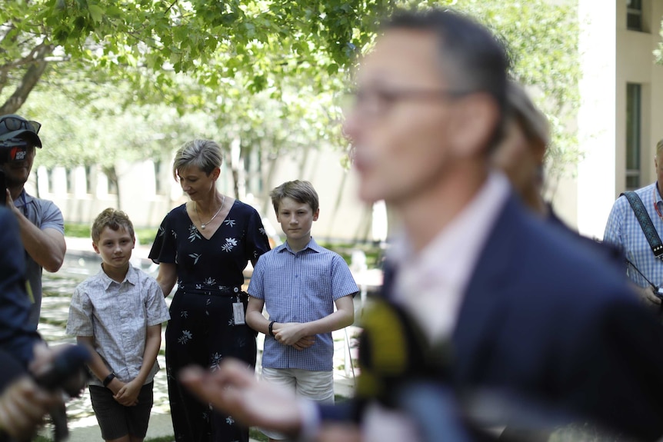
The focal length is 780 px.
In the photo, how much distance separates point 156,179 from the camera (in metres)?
38.6

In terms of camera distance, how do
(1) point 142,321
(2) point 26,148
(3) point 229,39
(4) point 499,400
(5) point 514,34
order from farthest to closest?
1. (5) point 514,34
2. (3) point 229,39
3. (1) point 142,321
4. (2) point 26,148
5. (4) point 499,400

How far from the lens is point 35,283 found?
405 centimetres

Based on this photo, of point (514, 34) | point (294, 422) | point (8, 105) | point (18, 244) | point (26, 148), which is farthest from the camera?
point (514, 34)

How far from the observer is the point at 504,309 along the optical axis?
3.48 ft

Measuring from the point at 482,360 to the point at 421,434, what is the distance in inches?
5.7

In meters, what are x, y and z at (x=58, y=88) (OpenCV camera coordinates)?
(-4.76, -2.30, 13.62)

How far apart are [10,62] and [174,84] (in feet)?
7.04

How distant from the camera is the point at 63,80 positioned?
14.0m

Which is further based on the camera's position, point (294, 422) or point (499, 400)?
point (294, 422)

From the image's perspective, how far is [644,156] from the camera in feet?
65.7

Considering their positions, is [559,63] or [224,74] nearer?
[224,74]

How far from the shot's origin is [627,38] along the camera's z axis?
62.0 feet

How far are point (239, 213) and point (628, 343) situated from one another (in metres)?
4.05

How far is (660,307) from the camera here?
439 centimetres

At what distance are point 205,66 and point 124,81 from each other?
9.38ft

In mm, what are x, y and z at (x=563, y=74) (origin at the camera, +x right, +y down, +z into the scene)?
(4994, -3147, 16859)

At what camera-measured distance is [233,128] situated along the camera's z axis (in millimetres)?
26406

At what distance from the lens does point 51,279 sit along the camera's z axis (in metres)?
20.0

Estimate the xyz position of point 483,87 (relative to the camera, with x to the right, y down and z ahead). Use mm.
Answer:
(221, -195, 1139)

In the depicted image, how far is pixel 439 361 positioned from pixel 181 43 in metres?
5.91

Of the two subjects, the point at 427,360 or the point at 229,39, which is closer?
the point at 427,360

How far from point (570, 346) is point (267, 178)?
3186cm
